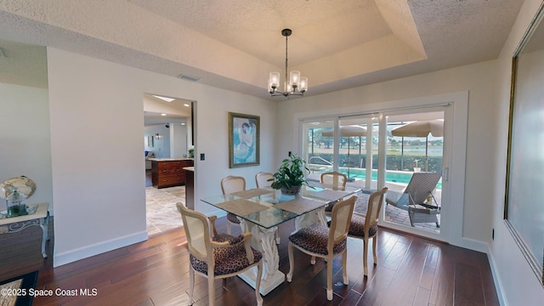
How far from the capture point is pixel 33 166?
3.86 m

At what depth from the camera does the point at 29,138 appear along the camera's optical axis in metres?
3.80

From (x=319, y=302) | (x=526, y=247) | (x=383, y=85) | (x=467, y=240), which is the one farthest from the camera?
(x=383, y=85)

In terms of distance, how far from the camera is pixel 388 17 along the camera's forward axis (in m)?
2.05

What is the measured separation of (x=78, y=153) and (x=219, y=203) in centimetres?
180

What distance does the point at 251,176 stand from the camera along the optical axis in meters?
4.35

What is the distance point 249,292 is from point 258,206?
2.51 feet

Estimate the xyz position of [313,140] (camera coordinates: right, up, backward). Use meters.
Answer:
(0.88, 0.26, -4.33)

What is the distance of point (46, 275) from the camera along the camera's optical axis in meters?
2.07

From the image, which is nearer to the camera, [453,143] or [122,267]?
[122,267]

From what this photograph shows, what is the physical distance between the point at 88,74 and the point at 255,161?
9.46 feet

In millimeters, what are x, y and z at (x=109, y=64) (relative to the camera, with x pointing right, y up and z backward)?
(-2028, 1107, -2529)

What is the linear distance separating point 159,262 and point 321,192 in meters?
2.08

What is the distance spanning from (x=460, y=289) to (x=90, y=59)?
4600mm

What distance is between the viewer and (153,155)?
10.8m

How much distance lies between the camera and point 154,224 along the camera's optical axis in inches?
132

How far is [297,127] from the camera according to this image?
4.43 m

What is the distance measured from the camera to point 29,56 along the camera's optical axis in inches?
100

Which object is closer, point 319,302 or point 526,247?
point 526,247

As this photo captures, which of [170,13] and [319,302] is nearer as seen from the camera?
[319,302]

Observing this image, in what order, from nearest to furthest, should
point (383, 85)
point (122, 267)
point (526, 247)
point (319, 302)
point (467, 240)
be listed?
1. point (526, 247)
2. point (319, 302)
3. point (122, 267)
4. point (467, 240)
5. point (383, 85)

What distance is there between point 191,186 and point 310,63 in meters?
3.12

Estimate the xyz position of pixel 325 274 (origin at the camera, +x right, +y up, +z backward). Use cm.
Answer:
(56, -126, -211)
